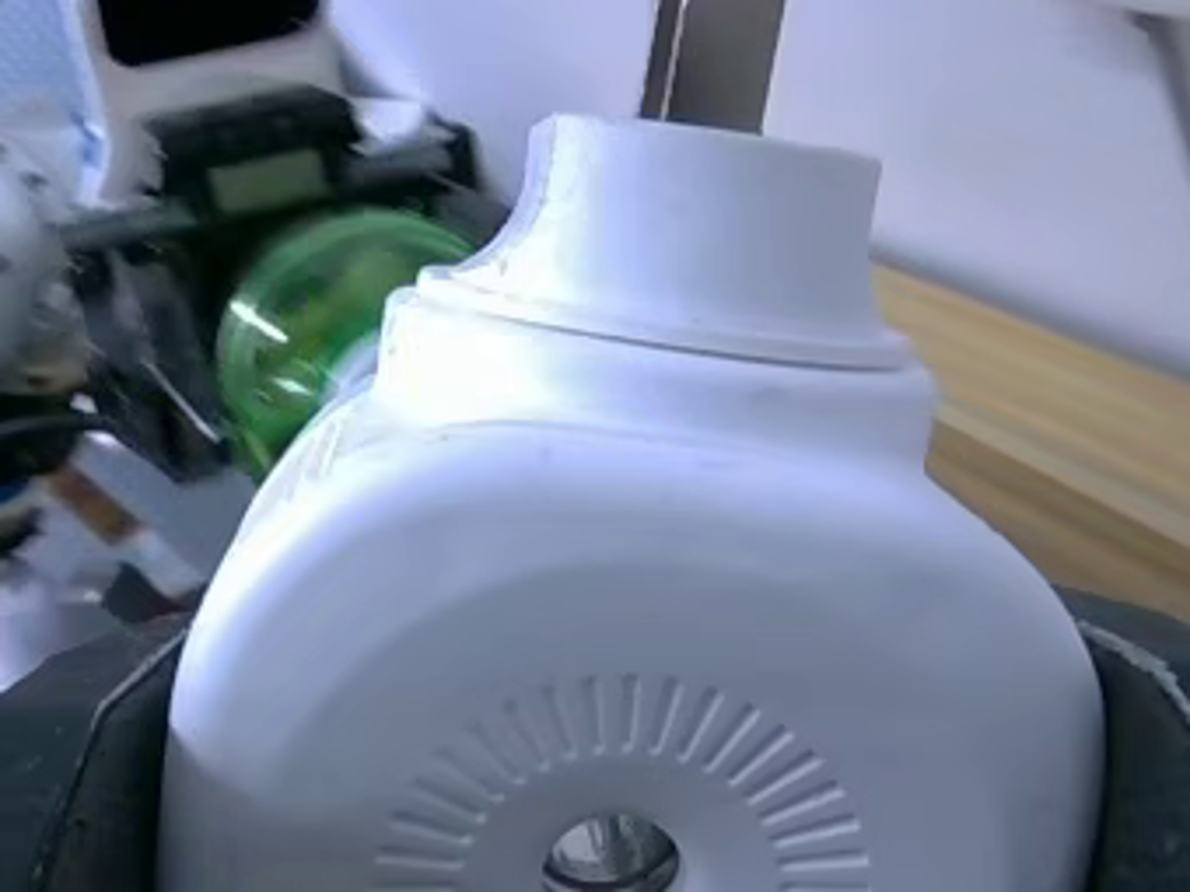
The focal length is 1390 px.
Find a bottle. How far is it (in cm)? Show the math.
Position in the image: (635, 746)
Opposite edges: (185, 660), (1100, 761)
Size in the image = sqrt((1100 - 185)^2 + (761 - 660)^2) = 921 px
Actual size: about 5.3 cm
Distance from the camera = focal length * actual size / size in the image = 1390 * 5.3 / 921 = 8.0 cm
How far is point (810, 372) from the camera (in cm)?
7.9
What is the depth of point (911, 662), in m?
0.077
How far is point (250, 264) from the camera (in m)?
0.233
